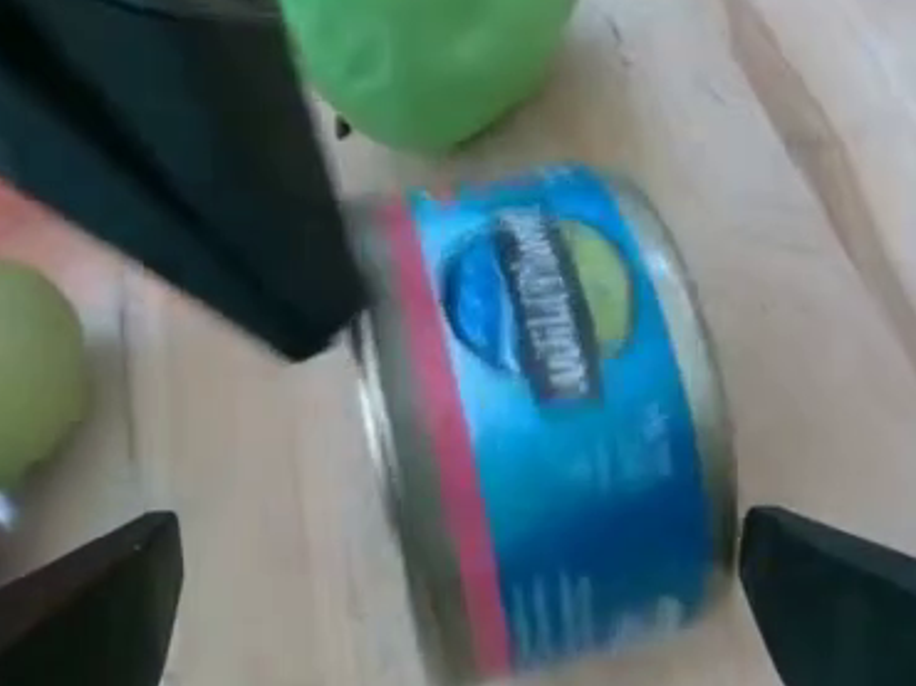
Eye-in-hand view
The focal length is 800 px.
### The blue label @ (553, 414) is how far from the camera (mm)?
Close to 101 millimeters.

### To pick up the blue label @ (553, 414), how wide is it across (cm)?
Close to 2.8 centimeters.

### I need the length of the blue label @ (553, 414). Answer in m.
Maybe 0.067 meters.

